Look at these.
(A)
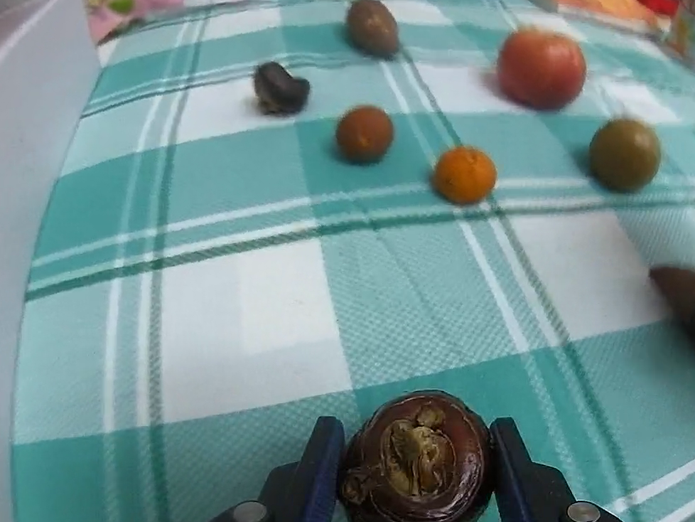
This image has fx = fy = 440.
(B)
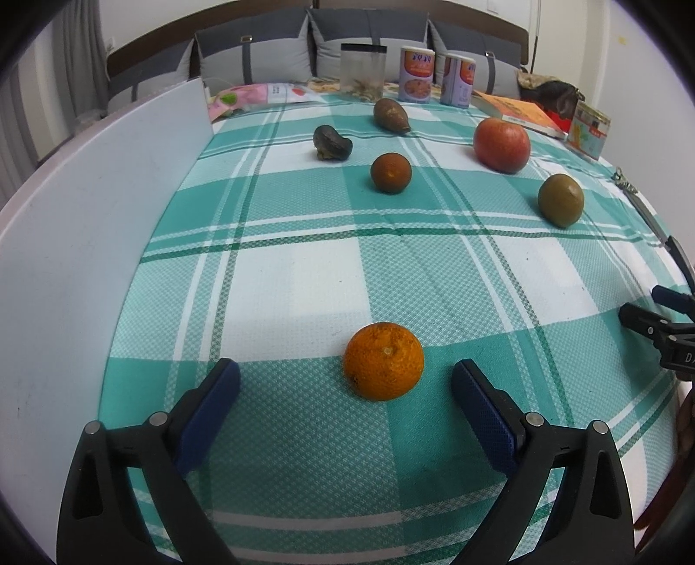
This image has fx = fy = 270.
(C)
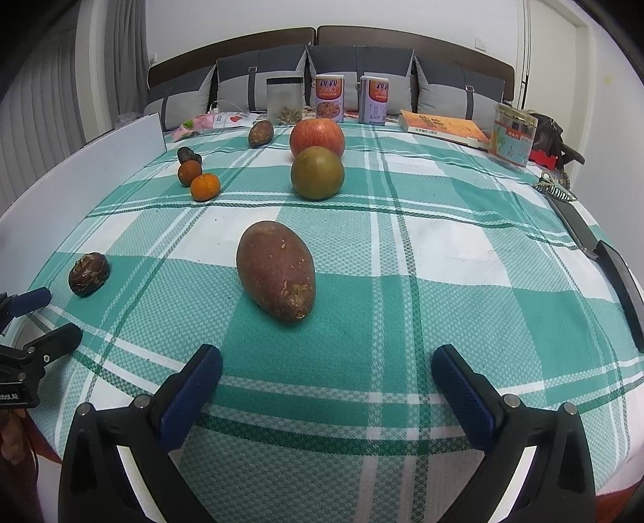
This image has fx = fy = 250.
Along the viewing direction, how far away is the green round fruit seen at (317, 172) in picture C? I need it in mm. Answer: 193 millimeters
